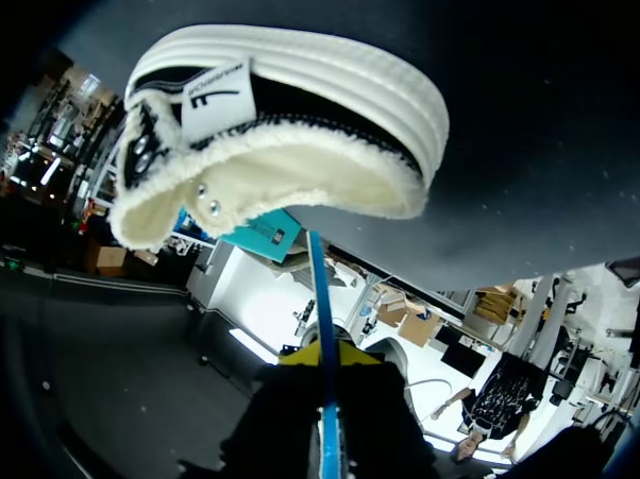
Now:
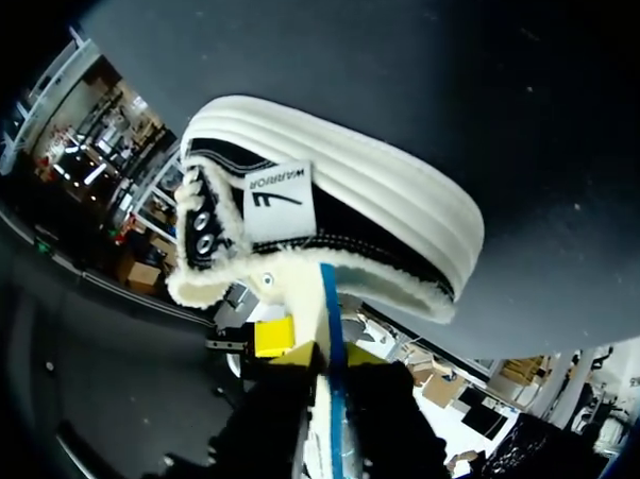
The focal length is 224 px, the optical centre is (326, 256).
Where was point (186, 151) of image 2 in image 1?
[130, 93]
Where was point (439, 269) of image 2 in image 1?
[400, 140]
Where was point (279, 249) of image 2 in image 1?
[215, 138]
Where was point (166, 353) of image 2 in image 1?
[147, 332]
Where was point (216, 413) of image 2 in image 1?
[207, 384]
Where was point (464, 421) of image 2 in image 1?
[443, 360]
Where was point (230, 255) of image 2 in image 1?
[166, 160]
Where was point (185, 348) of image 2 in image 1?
[164, 323]
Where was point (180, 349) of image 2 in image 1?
[159, 325]
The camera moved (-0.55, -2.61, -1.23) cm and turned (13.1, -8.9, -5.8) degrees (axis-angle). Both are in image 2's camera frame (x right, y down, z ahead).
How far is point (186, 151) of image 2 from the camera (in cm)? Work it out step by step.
Same point in image 1: (130, 93)
Lens distortion: too large to triangulate
Estimated depth ≈ 14.0 cm
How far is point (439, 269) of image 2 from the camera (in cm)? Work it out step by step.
Same point in image 1: (400, 140)
Lens distortion: too large to triangulate
Estimated depth ≈ 7.9 cm
